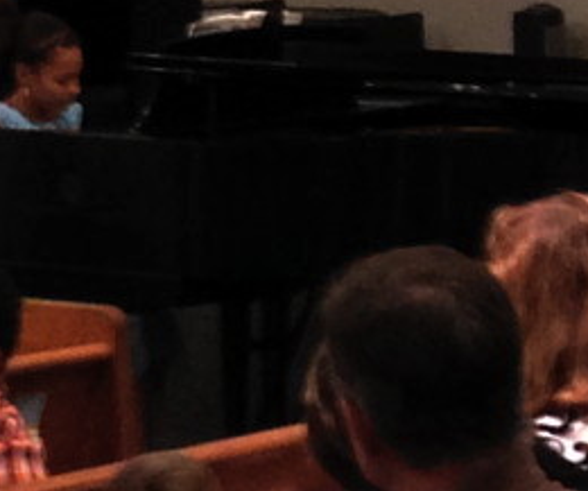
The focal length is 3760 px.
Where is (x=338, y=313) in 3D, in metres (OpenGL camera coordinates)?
(0.04, -0.06, -3.24)

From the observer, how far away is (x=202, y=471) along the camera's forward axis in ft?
16.0

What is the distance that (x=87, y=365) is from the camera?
303 inches

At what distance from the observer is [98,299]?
33.6ft

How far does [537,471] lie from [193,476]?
1649 millimetres

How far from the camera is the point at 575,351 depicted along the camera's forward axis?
547 centimetres

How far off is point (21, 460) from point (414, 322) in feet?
10.7

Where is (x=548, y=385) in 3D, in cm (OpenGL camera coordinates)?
(37, -20, -549)

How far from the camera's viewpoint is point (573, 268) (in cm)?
547

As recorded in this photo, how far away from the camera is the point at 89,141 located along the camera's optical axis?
401 inches

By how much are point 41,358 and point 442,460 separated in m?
4.39

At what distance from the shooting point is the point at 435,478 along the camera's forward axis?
3.19 metres

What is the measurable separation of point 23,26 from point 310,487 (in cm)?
520

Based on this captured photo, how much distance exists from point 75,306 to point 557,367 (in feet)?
8.63

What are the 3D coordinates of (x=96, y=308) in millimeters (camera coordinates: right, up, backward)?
(-416, -133, -7886)

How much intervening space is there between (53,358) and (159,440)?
330 centimetres

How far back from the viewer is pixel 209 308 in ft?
43.8

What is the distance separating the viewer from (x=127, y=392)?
304 inches
